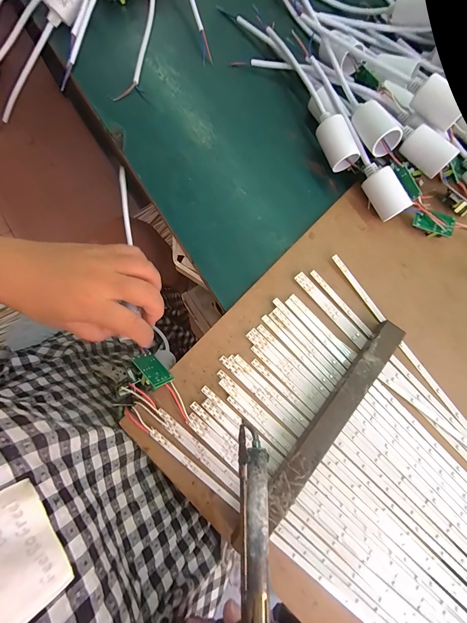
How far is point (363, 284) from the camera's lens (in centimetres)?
27.2

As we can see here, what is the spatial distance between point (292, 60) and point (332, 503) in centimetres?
43.3

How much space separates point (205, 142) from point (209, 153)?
0.56 inches

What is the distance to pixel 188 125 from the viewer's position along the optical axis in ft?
1.01

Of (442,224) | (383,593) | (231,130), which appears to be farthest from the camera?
(231,130)

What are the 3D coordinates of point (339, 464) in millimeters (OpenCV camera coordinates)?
(89, 128, 242)

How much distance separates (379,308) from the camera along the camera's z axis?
10.43 inches

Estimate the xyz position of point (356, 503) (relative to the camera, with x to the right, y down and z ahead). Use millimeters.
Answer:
(101, 157, 236)

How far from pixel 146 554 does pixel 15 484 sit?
12.4 centimetres

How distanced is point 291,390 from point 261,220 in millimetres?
165

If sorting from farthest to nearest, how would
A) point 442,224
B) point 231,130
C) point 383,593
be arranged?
1. point 231,130
2. point 442,224
3. point 383,593

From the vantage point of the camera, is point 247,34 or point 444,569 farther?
point 247,34

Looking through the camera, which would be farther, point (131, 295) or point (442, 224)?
point (442, 224)

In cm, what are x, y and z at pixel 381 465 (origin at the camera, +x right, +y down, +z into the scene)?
(12.4, 12.9, 24.2)

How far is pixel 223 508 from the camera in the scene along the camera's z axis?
0.764ft

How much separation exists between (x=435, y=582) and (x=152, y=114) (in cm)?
50.0

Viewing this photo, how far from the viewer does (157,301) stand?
256mm

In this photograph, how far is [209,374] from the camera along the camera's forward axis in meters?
0.25

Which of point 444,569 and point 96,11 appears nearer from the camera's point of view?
point 444,569

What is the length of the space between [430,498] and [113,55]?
20.95 inches

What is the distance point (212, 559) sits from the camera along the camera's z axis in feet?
0.87

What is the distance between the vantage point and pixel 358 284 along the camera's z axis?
26.9cm

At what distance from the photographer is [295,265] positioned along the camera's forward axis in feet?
0.90
